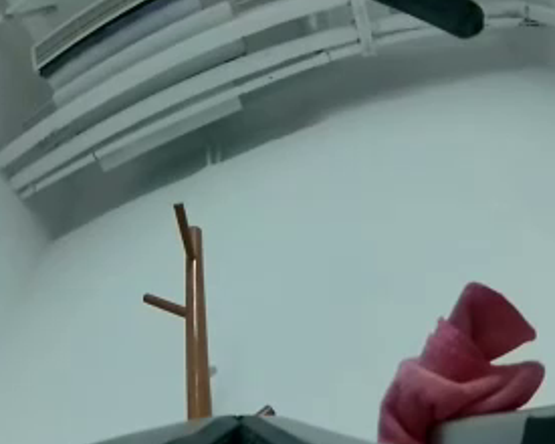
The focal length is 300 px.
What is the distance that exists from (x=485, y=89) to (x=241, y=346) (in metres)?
1.58

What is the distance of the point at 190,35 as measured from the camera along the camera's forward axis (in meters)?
1.17

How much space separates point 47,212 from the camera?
1425 millimetres

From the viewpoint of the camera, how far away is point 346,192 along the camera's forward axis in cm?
98.4

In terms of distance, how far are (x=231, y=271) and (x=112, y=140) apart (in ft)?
3.03

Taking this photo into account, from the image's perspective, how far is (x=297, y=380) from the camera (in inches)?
22.18

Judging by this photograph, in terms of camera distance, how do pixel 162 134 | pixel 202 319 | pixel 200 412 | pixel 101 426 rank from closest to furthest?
pixel 200 412 < pixel 202 319 < pixel 101 426 < pixel 162 134

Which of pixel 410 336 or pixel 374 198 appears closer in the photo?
pixel 410 336

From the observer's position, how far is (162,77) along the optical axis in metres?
1.22

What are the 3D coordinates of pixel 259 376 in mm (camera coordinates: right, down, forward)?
(-33, 325, 588)

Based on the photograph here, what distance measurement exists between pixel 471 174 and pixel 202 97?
1068mm

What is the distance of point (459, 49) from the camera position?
72.26 inches

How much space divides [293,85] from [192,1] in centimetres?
75.3

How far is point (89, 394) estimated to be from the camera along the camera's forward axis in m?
0.62

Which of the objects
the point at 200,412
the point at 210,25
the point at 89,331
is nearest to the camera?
the point at 200,412

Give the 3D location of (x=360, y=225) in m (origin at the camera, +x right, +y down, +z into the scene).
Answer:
(0.233, 0.006, 0.860)

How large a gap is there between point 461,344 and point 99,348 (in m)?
0.91

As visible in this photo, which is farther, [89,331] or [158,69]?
[158,69]

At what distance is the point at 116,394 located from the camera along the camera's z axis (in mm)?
613

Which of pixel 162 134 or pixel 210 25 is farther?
pixel 162 134

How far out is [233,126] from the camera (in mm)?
1675

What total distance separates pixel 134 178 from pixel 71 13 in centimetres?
104.8

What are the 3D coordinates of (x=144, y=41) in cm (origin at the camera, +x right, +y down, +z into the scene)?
(-52.8, -77.9, 114.0)
